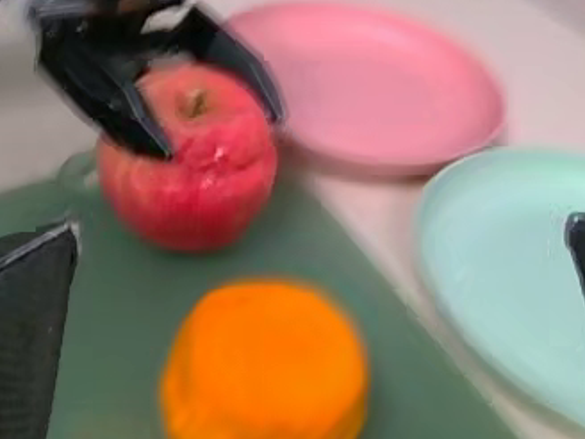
measured depth of the spot at pixel 350,430: 23.7 cm.
measured depth of the spot at pixel 510,418: 29.3 cm.
measured depth of the spot at pixel 393,320: 32.0 cm.
measured depth of the spot at pixel 106,70: 28.2 cm.
measured depth of the spot at pixel 22,182: 33.9 cm.
